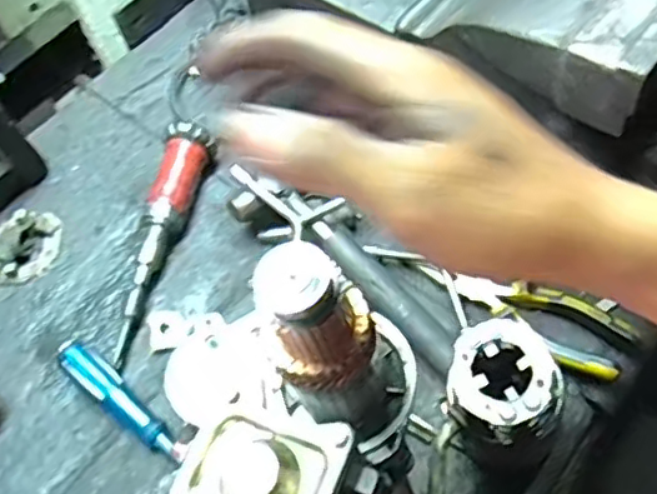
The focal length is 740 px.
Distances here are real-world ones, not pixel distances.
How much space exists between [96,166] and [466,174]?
0.566 metres

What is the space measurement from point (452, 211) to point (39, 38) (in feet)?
3.650

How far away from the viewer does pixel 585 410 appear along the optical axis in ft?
1.817

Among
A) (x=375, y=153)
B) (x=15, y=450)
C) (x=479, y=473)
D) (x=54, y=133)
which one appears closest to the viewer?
(x=375, y=153)

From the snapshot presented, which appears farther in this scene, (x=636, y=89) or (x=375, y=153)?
(x=636, y=89)

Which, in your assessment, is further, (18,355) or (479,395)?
(18,355)

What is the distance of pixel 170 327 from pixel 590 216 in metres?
0.455

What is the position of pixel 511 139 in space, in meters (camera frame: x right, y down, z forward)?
(0.059, -0.034, 0.233)

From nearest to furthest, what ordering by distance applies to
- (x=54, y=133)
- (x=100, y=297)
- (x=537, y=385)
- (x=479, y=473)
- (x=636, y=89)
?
(x=636, y=89) < (x=537, y=385) < (x=479, y=473) < (x=100, y=297) < (x=54, y=133)

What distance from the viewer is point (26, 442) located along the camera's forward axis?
1.953 feet

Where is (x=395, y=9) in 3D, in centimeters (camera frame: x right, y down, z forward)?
(5.3, -18.6, 57.2)

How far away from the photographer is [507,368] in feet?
1.496

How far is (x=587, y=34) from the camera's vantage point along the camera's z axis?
1.265ft

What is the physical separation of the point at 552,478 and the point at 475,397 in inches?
5.53

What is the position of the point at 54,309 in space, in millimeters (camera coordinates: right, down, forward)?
(-233, 52, 656)

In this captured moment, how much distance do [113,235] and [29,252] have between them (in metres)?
0.073

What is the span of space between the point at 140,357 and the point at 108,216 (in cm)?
14.9

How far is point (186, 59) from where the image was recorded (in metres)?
0.768

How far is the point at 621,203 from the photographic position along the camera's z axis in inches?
9.41

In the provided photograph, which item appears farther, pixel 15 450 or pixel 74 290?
pixel 74 290

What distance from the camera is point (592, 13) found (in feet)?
1.295

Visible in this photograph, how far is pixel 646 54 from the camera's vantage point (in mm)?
366

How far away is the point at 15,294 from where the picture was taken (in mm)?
666
